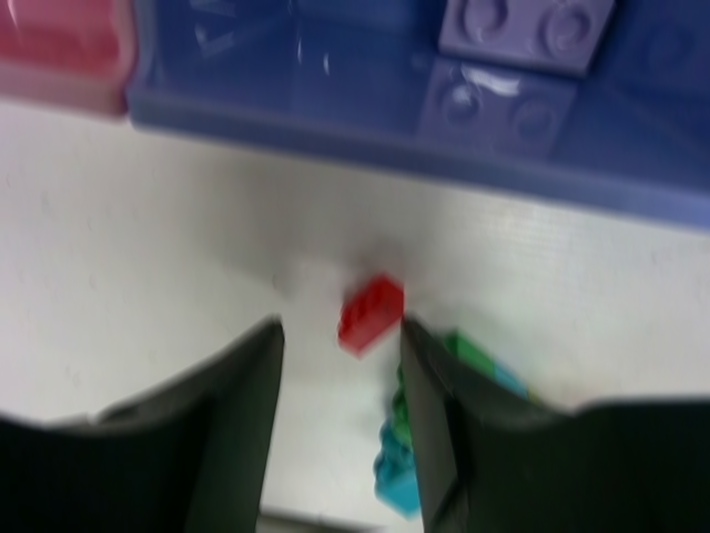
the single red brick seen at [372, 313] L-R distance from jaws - 1.0cm right
